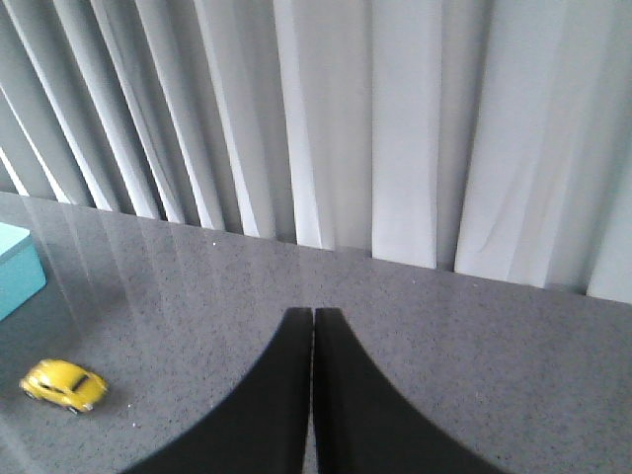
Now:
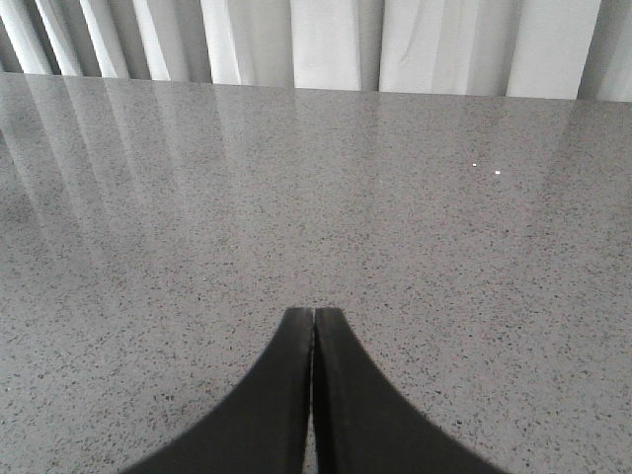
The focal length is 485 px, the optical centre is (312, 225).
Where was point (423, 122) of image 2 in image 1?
[495, 328]
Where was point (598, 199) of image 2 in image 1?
out of view
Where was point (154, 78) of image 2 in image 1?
[246, 234]
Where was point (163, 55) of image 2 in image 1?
[255, 220]
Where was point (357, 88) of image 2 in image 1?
[433, 267]
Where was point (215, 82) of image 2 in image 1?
[299, 244]
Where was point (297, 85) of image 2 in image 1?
[374, 256]
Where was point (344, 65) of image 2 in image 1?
[420, 248]
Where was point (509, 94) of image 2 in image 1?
[589, 294]
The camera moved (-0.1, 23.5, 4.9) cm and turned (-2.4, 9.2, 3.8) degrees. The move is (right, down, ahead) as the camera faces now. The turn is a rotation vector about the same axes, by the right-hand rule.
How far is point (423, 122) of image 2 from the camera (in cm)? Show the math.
Same point in image 1: (495, 328)
Lens distortion: small
Without the rotation = (495, 328) rotated by (2.4, -9.2, -3.8) degrees = (415, 294)
Disparity in y = 294 - 122 = 172 px
Pixels from centre = 294 - 225 = 69 px
Depth = (focal length * move down - pixels from centre * move ahead) / disparity = (485 * 23.5 - 69 * 4.9) / 172 = (11397.5 - 338.1) / 172 = 11059.4 / 172 = 64.3 cm
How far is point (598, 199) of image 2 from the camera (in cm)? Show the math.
Same point in image 1: out of view, so can't triangulate
Depth by eye: about 50.6 cm
